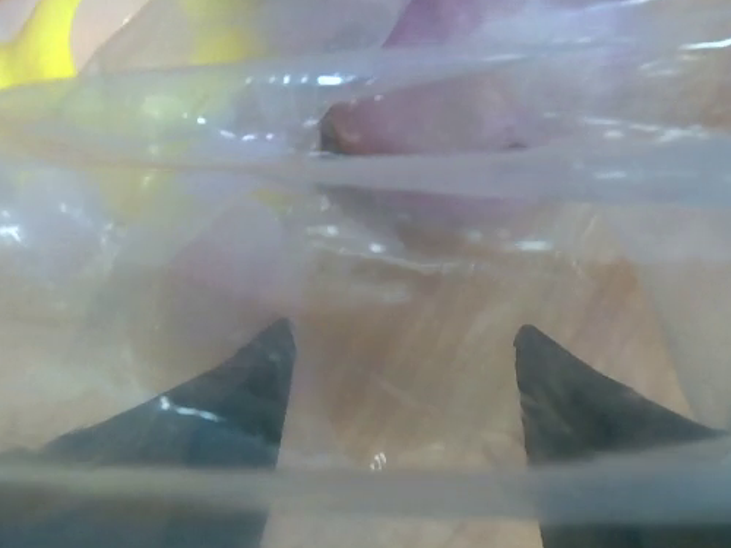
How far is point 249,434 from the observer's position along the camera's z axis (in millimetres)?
113

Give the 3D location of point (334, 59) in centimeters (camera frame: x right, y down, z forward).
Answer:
(-1.1, -7.3, 19.4)

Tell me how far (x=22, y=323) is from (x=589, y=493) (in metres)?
0.18

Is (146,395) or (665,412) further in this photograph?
(146,395)

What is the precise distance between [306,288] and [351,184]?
1.50 inches

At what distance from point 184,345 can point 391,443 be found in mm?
75

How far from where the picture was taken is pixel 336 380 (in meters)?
0.19

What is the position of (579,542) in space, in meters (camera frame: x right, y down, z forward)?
(0.037, 0.046, 0.095)

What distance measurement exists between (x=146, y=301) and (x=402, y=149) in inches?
3.91

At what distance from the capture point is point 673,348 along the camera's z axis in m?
0.20

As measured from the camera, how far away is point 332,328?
0.623 ft

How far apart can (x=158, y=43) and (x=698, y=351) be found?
8.41 inches

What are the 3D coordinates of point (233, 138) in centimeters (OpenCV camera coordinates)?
(-4.4, -4.5, 19.3)

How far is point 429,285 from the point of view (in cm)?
19.1

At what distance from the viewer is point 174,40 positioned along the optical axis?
190 mm

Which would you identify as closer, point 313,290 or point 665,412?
point 665,412

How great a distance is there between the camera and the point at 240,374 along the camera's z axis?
0.11m

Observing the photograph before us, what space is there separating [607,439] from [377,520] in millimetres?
124

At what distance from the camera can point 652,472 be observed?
0.222 feet

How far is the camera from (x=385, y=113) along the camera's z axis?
194 millimetres
